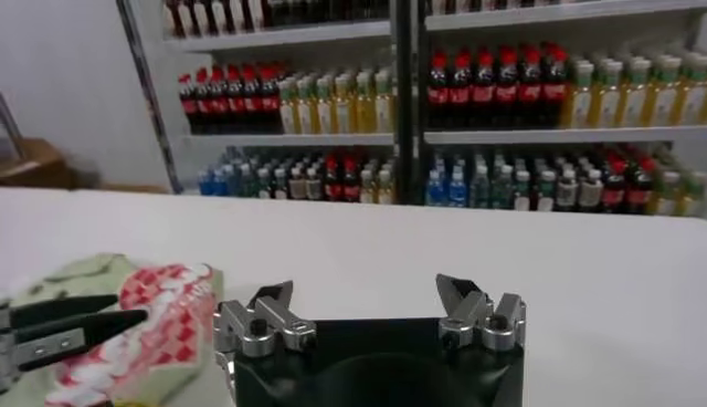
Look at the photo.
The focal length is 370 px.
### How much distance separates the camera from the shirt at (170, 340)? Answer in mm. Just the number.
315

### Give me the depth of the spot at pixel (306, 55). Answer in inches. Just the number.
60.8

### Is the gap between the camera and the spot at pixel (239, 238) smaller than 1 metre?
Yes

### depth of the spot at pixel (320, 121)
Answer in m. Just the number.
1.344

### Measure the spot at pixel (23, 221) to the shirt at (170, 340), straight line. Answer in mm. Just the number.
593

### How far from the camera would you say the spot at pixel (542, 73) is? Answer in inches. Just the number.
44.2

